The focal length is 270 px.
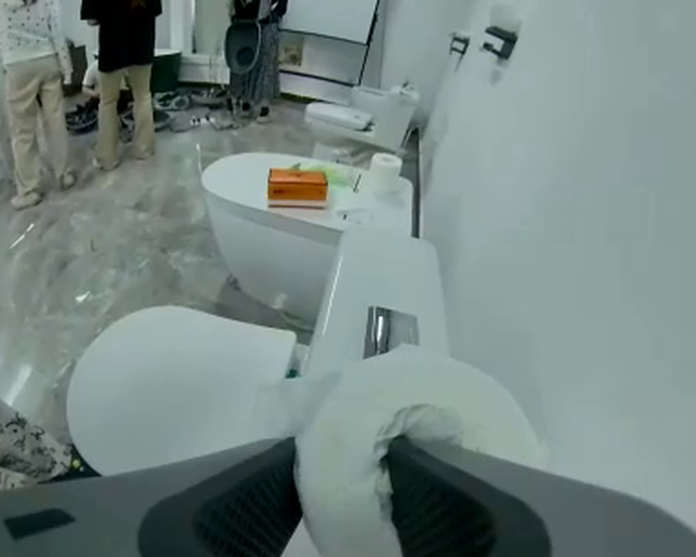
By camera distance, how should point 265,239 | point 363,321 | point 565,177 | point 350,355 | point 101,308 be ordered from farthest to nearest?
point 101,308
point 265,239
point 565,177
point 363,321
point 350,355

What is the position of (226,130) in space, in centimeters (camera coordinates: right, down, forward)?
(-103.1, -129.4, 214.5)

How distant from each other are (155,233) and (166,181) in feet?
1.697

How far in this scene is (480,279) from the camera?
2.273 feet

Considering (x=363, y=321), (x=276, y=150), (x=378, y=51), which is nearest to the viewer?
(x=363, y=321)

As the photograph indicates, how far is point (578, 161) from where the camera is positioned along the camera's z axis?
411mm

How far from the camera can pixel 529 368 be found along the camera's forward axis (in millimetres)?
404

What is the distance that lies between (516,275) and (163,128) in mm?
2798

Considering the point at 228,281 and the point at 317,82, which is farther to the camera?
the point at 317,82

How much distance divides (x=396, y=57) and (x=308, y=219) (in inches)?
114.51

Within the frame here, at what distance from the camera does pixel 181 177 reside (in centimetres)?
157.1

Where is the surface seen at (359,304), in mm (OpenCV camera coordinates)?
(12, 26, 273)

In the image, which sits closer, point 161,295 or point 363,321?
point 363,321

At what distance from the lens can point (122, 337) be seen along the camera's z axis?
465 millimetres

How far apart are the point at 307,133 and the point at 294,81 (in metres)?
1.106

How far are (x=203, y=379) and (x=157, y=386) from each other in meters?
0.089

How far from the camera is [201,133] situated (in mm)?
2032

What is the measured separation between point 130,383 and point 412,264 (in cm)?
53.5

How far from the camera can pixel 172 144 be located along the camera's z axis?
1.845 meters

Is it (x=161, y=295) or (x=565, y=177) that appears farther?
(x=161, y=295)

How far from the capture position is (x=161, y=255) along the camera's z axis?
1.147 meters

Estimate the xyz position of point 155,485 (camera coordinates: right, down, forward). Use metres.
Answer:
(-0.051, 0.053, 0.052)

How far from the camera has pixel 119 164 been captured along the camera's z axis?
1.561m
